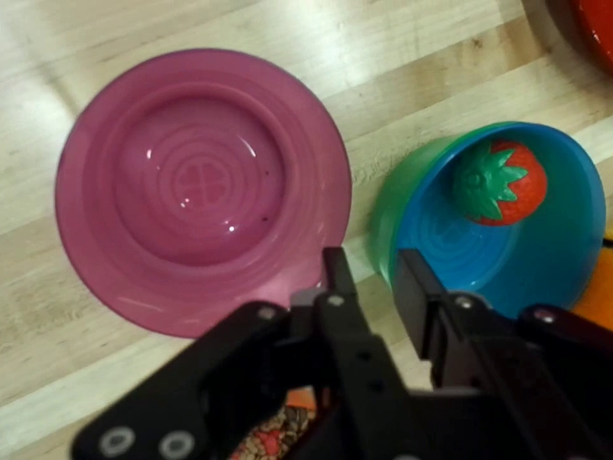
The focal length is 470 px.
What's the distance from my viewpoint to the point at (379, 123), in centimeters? 25.2 cm.
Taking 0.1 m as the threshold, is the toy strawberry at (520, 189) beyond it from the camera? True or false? True.
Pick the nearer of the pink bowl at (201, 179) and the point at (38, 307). The pink bowl at (201, 179).
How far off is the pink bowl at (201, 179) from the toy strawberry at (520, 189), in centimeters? 14.6 cm.
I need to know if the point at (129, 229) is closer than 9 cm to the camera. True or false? False.
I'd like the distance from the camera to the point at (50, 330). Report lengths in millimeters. 227 mm.
